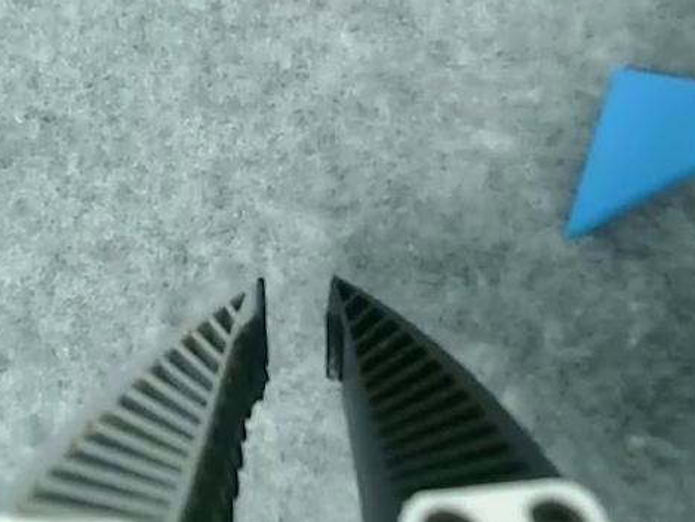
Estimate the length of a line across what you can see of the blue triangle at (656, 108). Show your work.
Physical size ~ 2.1 cm
Edge pixels: (636, 70), (691, 175)
Size in the image = sqrt((691 - 636)**2 + (175 - 70)**2) = 119 px
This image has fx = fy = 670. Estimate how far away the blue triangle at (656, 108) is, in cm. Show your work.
Distance from the camera = focal length * physical size / size in the image = 670 * 2.1 / 119 = 11.8 cm
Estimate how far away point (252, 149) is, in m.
0.143
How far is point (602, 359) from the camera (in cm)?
12.3
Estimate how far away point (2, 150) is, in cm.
15.9
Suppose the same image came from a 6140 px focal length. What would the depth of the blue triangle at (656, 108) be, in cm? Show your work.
Distance from the camera = focal length * physical size / size in the image = 6140 * 2.1 / 119 = 108.4 cm
